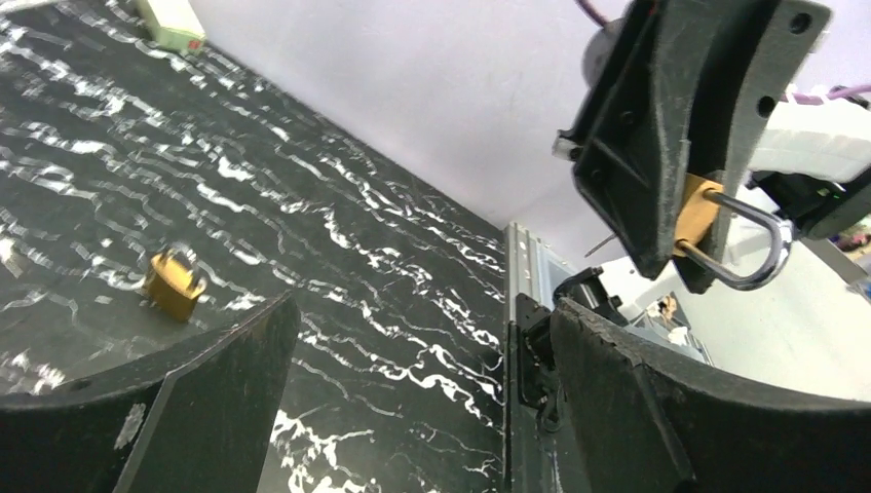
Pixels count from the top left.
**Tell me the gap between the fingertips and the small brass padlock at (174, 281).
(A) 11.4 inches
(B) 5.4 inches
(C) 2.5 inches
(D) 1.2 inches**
(A)

